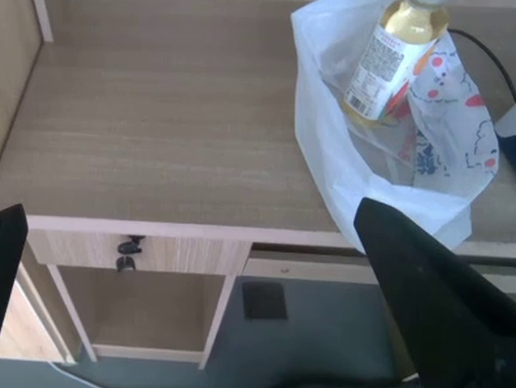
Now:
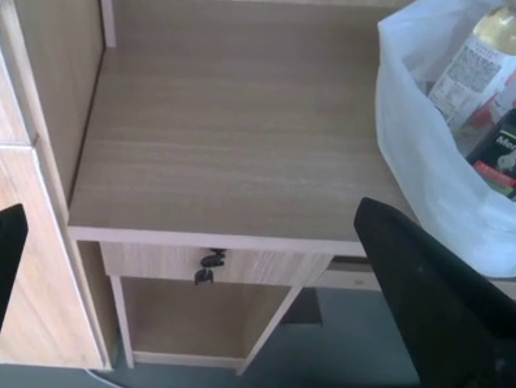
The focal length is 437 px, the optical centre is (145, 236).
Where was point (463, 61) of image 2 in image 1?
[372, 51]
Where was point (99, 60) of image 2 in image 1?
[35, 54]
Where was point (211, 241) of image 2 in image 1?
[126, 228]
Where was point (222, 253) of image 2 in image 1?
[139, 240]
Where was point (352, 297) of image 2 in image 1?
[318, 292]
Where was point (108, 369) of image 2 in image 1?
[71, 362]
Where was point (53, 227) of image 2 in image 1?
out of view
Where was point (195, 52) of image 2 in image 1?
[131, 46]
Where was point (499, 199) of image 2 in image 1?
[380, 183]
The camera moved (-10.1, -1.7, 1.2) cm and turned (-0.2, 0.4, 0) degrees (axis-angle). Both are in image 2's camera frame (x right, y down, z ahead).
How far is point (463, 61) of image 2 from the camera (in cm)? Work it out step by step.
In image 1: (372, 51)
Lens distortion: too large to triangulate
Depth by eye ≈ 48.9 cm
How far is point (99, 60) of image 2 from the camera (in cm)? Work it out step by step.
In image 1: (35, 54)
Lens distortion: small
With the camera's turn undone = (35, 54) rotated by (0.2, -0.4, 0) degrees = (32, 52)
Disparity in x = 32 − 99 = -67 px
Pixels from centre = 32 − 145 = -113 px
Depth = (focal length × move right − pixels from centre × move ahead) ÷ disparity = (437 × (-10.1) − (-113) × 1.2) ÷ (-67) = (-4413.7 − (-135.6)) ÷ (-67) = -4278.1 ÷ (-67) = 63.9 cm
